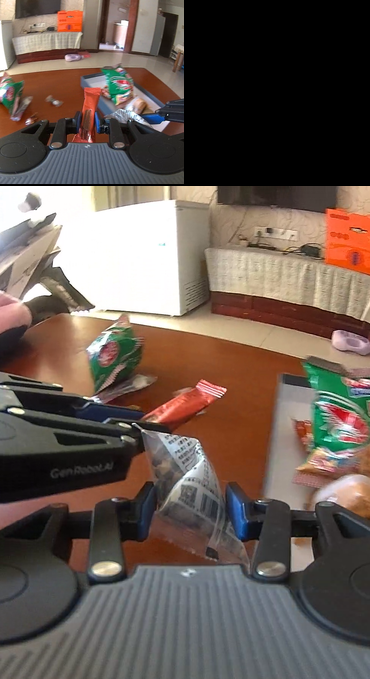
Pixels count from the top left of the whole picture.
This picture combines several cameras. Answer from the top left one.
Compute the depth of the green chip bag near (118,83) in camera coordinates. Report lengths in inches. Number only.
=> 11.3
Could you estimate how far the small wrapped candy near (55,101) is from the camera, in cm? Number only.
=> 30.5
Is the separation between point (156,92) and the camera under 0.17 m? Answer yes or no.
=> No.
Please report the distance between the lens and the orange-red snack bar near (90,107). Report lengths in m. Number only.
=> 0.163
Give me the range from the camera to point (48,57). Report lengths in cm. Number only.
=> 171.6
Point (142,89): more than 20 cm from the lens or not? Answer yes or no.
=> Yes.
